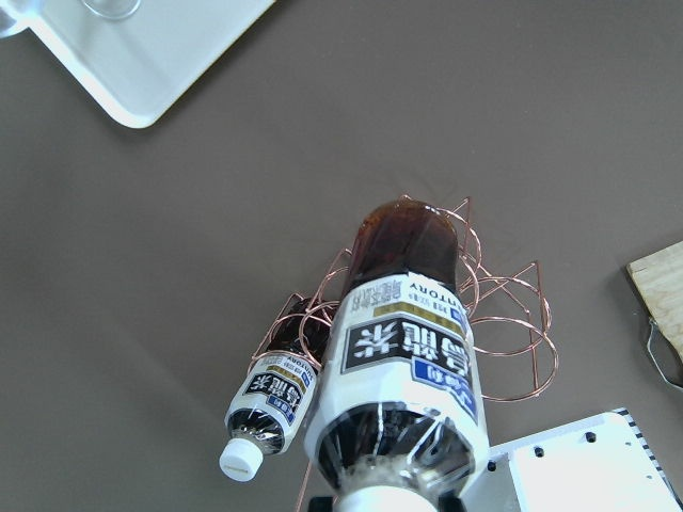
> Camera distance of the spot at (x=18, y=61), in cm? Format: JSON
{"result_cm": 47.4}
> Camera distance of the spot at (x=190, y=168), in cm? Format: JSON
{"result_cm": 49.5}
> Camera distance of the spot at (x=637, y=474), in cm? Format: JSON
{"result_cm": 56.0}
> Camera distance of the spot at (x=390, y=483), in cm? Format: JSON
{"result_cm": 13.2}
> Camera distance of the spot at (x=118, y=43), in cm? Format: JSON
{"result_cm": 44.6}
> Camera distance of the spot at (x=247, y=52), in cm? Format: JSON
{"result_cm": 43.0}
